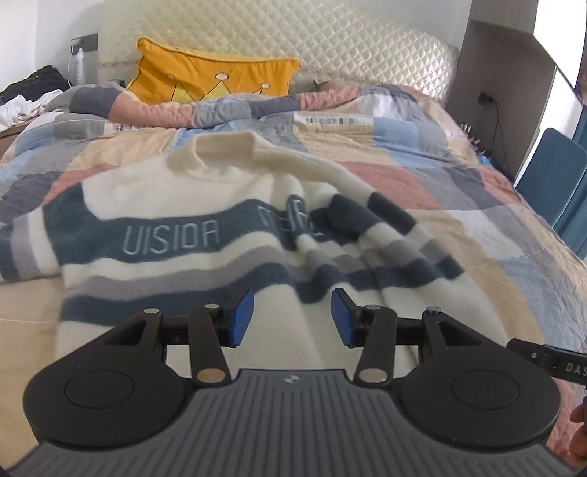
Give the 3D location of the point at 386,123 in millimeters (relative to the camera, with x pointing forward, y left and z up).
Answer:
(796, -289, 339)

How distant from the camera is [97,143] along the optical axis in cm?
53.6

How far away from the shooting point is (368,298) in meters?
0.30

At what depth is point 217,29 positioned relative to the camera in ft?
2.89

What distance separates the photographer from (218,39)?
906mm

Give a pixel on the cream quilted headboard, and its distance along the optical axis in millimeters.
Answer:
(330, 40), 1005 millimeters

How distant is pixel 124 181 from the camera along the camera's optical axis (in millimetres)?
408

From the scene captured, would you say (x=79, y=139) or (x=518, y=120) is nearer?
(x=79, y=139)

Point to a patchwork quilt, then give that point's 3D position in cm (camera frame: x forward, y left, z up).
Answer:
(422, 184), at (64.1, -32.0, 11.9)

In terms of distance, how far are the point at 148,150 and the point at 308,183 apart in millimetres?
385

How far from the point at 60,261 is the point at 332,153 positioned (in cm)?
61.1

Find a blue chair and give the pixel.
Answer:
(547, 180)

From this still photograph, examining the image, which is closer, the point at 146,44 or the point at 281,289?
the point at 281,289

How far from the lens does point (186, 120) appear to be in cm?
66.5

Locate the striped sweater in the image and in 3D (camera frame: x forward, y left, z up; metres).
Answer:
[176,220], at (0.370, 0.168, 0.015)

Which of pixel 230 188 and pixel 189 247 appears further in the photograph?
pixel 230 188

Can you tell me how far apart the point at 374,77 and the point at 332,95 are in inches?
19.03

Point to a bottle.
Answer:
[80, 66]

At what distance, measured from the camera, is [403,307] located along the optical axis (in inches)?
11.25

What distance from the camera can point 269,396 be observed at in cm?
5.4

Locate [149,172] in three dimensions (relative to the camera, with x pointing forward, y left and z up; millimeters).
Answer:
(442, 260, 106)

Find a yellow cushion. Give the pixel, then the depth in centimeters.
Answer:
(213, 79), 85.6 centimeters

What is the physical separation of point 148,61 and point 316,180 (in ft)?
2.77
